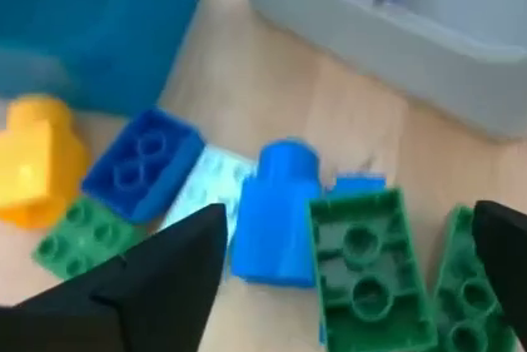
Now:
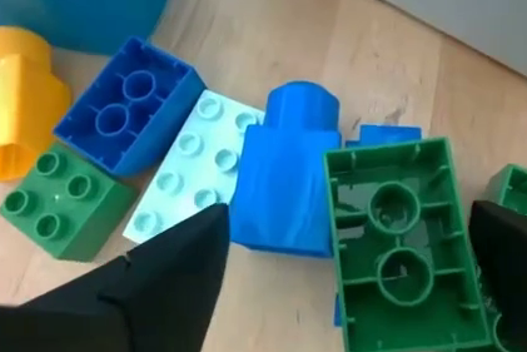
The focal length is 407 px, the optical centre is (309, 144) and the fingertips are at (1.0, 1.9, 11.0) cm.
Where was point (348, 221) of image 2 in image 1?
[327, 254]
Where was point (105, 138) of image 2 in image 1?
[123, 190]
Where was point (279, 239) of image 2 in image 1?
[272, 272]
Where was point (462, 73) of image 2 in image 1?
[422, 127]
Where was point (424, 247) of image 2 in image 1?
[386, 274]
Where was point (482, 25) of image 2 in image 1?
[434, 89]
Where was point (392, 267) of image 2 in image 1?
[361, 290]
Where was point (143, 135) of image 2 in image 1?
[155, 187]
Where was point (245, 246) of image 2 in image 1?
[243, 278]
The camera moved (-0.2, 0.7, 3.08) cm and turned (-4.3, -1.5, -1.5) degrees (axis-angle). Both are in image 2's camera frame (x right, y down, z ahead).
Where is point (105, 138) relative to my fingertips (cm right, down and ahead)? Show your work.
Match in image 1: (123, 190)
Lens distortion: small
With the camera's turn undone = (123, 190) rotated by (4.3, 1.5, 1.5) degrees = (136, 154)
Shift in x = 136 - 105 = 31 px
Pixels from centre = 136 - 309 = -173 px
Depth = (focal length * move right - pixels from centre * move ahead) / shift = (407 * (-0.2) - (-173) * 3.08) / 31 = (-81.4 - (-532.84)) / 31 = 451.44 / 31 = 14.6 cm
Right of the camera = (x - centre x) * depth / focal length = (105 - 309) * 14.6 / 407 = -7.3 cm
Down from the camera = (y - centre y) * depth / focal length = (138 - 144) * 14.6 / 407 = -0.2 cm
From the fingertips = (right, down, depth) - fingertips = (-7.3, -0.2, 14.6) - (1.0, 1.9, 11.0) = (-8.3, -2.1, 3.6) cm
Would closing now pinch that exact spot? no
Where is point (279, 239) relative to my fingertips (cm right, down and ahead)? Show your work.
Match in image 1: (272, 272)
Lens distortion: small
With the camera's turn undone = (272, 272) rotated by (4.3, 1.5, 1.5) degrees = (280, 238)
Shift in x = 280 - 279 = 1 px, too small to triangulate
Depth by eye ≈ 11.8 cm
Right of the camera = (x - centre x) * depth / focal length = (279 - 309) * 11.8 / 407 = -0.9 cm
Down from the camera = (y - centre y) * depth / focal length = (239 - 144) * 11.8 / 407 = 2.8 cm
From the fingertips = (right, down, depth) - fingertips = (-0.9, 2.8, 11.8) - (1.0, 1.9, 11.0) = (-1.9, 0.9, 0.8) cm
Would closing now pinch that exact spot? maybe
